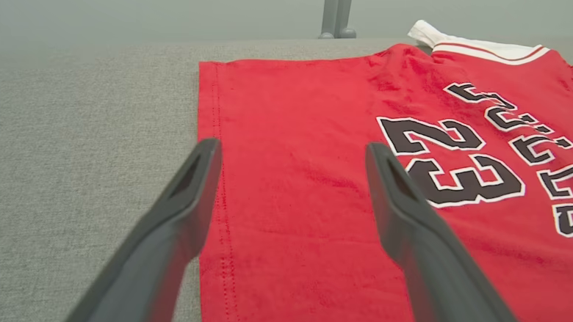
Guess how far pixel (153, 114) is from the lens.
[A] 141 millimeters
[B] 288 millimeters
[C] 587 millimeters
B
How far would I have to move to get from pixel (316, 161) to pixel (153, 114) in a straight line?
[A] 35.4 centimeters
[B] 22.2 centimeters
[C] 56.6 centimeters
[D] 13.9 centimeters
D
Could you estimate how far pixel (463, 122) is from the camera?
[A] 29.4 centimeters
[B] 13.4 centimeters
A
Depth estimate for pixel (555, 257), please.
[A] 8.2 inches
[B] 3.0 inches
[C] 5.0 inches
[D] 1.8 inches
A
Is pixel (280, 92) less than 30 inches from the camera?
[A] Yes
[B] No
A
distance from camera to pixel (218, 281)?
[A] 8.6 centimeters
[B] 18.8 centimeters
B
